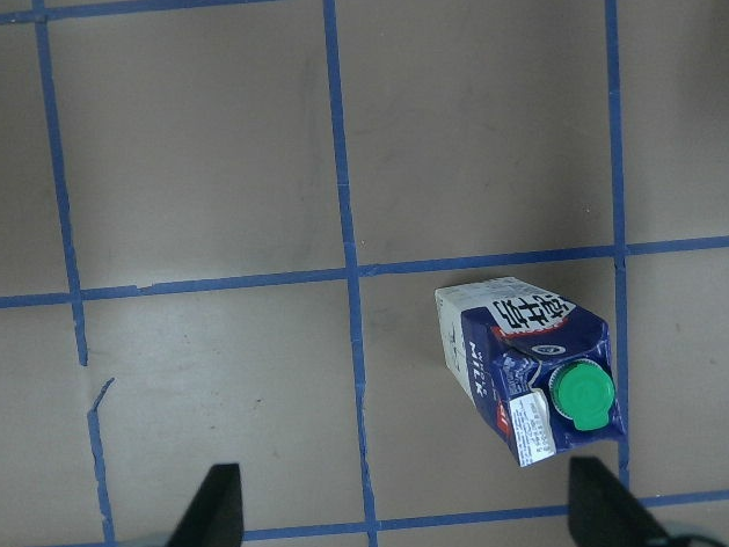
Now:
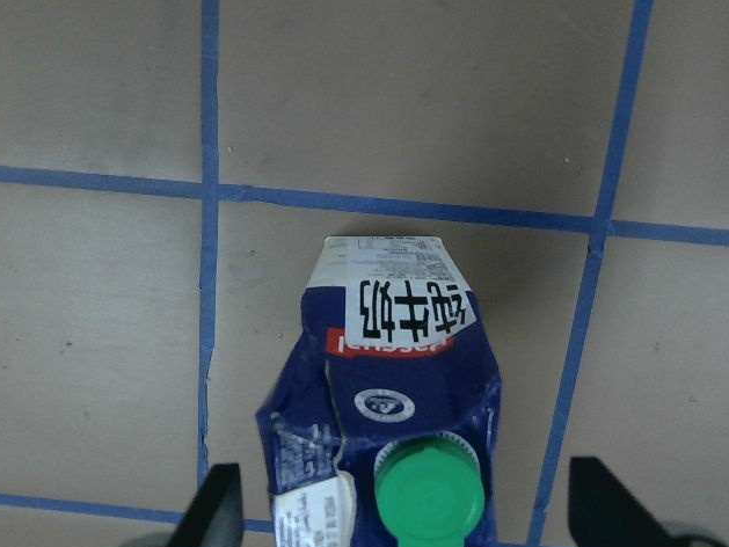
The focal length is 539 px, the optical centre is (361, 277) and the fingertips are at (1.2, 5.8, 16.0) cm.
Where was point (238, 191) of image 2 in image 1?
[371, 269]
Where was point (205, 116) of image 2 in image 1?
[344, 223]
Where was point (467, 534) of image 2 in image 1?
[609, 409]
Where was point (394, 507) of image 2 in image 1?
[568, 399]
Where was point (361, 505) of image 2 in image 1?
[548, 405]
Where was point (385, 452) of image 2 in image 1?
[555, 373]
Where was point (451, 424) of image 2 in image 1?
[588, 350]
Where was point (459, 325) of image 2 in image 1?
[566, 311]
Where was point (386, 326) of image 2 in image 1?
[521, 321]
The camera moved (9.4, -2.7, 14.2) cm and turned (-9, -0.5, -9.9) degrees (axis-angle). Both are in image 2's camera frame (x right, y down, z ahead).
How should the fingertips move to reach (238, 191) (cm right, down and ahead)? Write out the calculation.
Match in image 1: (371, 269)
Lens distortion: small
Without the rotation = (371, 269) rotated by (9, 0.5, 9.9) degrees = (384, 186)
Shift in x = 384 - 238 = 146 px
Pixels from centre = 384 - 361 = 23 px
Depth = (focal length * move right - pixels from centre * move ahead) / shift = (539 * 9.4 - 23 * 14.2) / 146 = (5066.6 - 326.6) / 146 = 4740 / 146 = 32.5 cm
Right of the camera = (x - centre x) * depth / focal length = (238 - 361) * 32.5 / 539 = -7.4 cm
Down from the camera = (y - centre y) * depth / focal length = (191 - 277) * 32.5 / 539 = -5.2 cm
Offset = (right, down, depth) - fingertips = (-7.4, -5.2, 32.5) - (1.2, 5.8, 16.0) = (-8.6, -11.0, 16.5) cm
Between the fingers? no
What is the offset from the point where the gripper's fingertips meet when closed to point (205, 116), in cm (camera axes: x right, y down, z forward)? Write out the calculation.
Match in image 1: (344, 223)
Lens distortion: small
Without the rotation = (344, 223) rotated by (9, 0.5, 9.9) degrees = (366, 134)
Shift in x = 366 - 205 = 161 px
Pixels from centre = 366 - 361 = 5 px
Depth = (focal length * move right - pixels from centre * move ahead) / shift = (539 * 9.4 - 5 * 14.2) / 161 = (5066.6 - 71) / 161 = 4995.6 / 161 = 31.0 cm
Right of the camera = (x - centre x) * depth / focal length = (205 - 361) * 31.0 / 539 = -9.0 cm
Down from the camera = (y - centre y) * depth / focal length = (116 - 277) * 31.0 / 539 = -9.3 cm
Offset = (right, down, depth) - fingertips = (-9.0, -9.3, 31.0) - (1.2, 5.8, 16.0) = (-10.2, -15.1, 15.0) cm
Between the fingers? no
